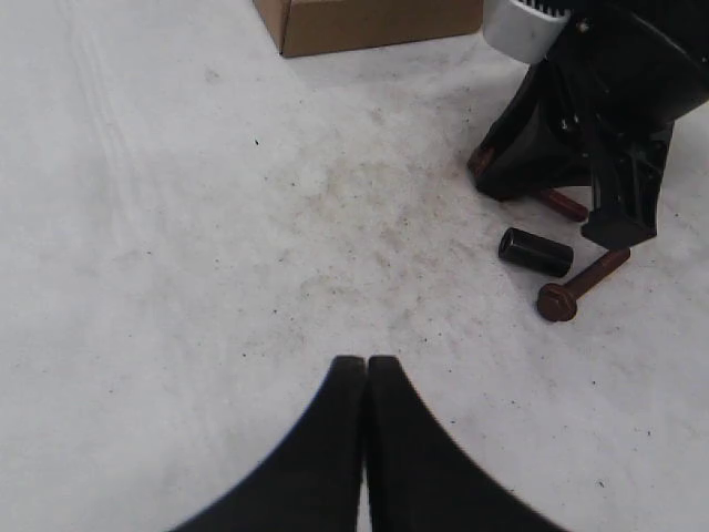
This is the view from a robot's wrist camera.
What's farther from the viewpoint: pixel (209, 131) or pixel (565, 500)?
a: pixel (565, 500) b: pixel (209, 131)
Answer: b
Who's farther from the camera here, pixel (379, 265) or pixel (98, 325)?
a: pixel (379, 265) b: pixel (98, 325)
Answer: a
Give me the difference in range between pixel (478, 223) and pixel (658, 80), the first being farther.
a: 0.092 meters b: 0.020 meters c: 0.043 meters
Answer: a
Between pixel (565, 500) and pixel (478, 223), what's the distance?
a: 0.255 meters b: 0.077 meters c: 0.140 meters
Answer: c
is pixel (663, 159) further away than 0.1 meters from cam
a: Yes b: No
Answer: a
How much distance lies between pixel (379, 265) and pixel (98, 325), point to point?
a: 0.607 meters b: 0.060 meters c: 0.280 meters d: 0.130 meters
Answer: d
